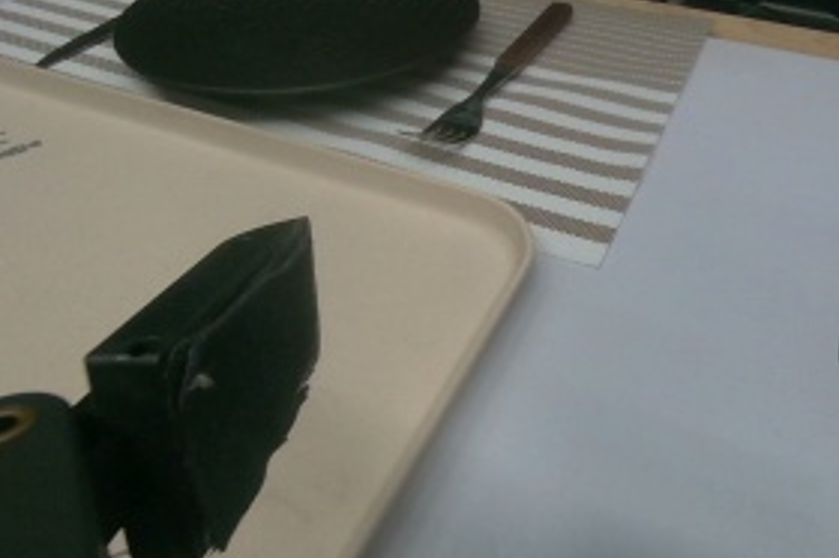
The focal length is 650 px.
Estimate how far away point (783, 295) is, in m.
0.24
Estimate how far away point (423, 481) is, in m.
0.18
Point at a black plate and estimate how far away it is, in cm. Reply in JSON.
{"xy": [283, 22], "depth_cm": 41.1}
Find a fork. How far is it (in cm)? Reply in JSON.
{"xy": [456, 124], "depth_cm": 32.9}
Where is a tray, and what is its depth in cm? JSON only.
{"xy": [67, 184], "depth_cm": 28.4}
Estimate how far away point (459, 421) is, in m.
0.20
